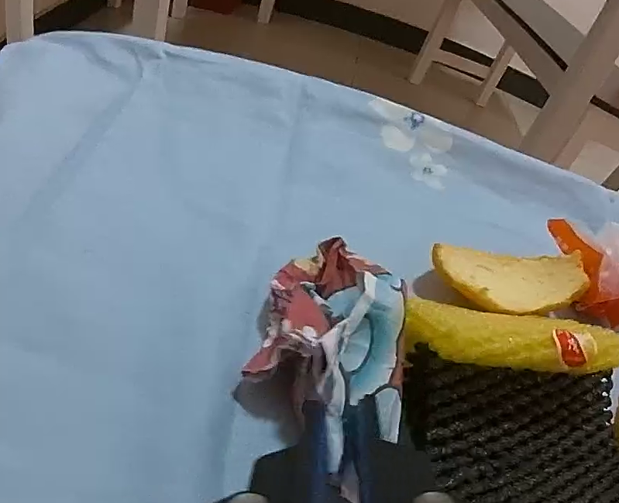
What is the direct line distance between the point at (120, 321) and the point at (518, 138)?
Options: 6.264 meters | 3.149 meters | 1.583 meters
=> 1.583 meters
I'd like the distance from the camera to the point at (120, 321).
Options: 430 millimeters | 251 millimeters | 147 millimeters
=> 147 millimeters
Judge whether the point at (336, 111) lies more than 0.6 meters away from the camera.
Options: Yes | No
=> No
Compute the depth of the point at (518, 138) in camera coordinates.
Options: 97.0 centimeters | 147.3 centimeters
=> 147.3 centimeters
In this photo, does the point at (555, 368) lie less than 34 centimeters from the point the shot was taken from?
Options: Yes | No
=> Yes
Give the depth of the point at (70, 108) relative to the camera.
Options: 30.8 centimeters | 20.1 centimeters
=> 20.1 centimeters
